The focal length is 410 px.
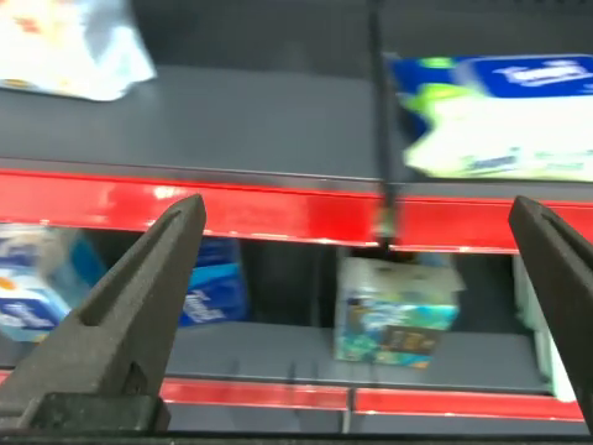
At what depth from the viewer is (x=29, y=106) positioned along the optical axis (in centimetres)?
34.1

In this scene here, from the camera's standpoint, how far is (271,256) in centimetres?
73.9

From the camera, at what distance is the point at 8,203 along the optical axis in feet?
0.99

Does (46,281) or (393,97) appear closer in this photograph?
(393,97)

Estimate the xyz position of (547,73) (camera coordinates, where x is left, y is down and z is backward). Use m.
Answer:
(-0.179, -0.106, -0.277)

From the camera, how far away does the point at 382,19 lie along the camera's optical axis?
446 mm

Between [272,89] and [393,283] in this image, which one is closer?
[272,89]

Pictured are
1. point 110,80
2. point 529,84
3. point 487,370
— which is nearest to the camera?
point 529,84

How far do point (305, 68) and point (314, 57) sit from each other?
0.070ft

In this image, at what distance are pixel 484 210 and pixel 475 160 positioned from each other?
0.127ft

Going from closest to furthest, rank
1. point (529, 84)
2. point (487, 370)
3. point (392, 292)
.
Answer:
point (529, 84) → point (392, 292) → point (487, 370)

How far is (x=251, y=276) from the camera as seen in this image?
0.72 metres

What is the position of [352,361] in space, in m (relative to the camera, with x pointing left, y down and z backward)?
(-0.087, 0.212, -0.615)

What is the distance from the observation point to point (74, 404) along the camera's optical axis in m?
0.07

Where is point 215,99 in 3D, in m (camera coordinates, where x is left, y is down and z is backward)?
(0.067, -0.103, -0.347)

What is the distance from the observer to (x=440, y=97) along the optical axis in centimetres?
27.3

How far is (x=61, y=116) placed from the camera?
332 millimetres

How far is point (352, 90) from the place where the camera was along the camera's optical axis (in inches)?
13.87

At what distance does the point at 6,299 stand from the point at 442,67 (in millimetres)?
598

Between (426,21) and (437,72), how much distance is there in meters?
0.18

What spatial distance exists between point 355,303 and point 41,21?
1.258ft

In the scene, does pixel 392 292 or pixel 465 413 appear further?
pixel 465 413

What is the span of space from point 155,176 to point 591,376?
0.900 feet
